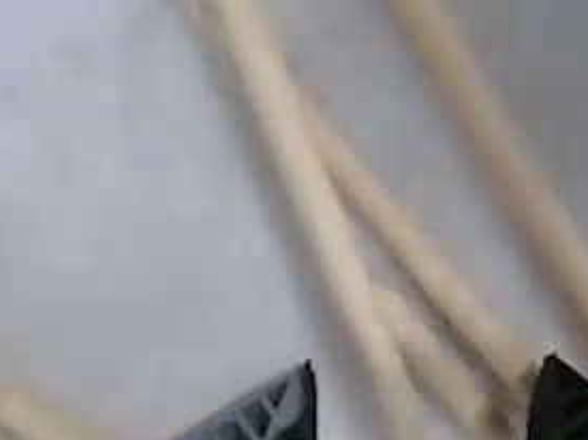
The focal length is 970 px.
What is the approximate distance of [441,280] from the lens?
0.140 metres

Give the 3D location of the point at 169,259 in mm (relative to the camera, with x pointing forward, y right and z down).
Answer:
(141, -18, 6)

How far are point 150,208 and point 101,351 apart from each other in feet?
0.077

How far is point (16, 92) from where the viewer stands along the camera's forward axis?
135 mm

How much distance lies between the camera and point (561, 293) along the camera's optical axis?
139mm

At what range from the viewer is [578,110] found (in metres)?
0.129

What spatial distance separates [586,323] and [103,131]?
2.91 inches

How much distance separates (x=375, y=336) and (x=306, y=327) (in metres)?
0.010

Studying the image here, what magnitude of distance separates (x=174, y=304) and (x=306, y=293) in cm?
1.9

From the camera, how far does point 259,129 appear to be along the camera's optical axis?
0.440ft

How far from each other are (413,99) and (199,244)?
3.7 centimetres

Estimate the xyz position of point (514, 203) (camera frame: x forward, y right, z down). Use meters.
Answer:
(0.135, 0.031, -0.002)

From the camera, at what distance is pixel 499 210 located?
13.6 cm

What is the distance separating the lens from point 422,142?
5.29 inches

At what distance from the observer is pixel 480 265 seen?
0.456 ft

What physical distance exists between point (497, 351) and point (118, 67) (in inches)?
2.66

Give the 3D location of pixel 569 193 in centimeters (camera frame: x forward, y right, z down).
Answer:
(13.3, 3.8, -0.4)

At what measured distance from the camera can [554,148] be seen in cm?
13.1
